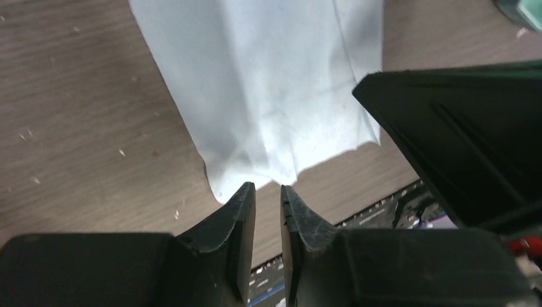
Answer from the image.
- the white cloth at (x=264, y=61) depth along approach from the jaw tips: 4cm
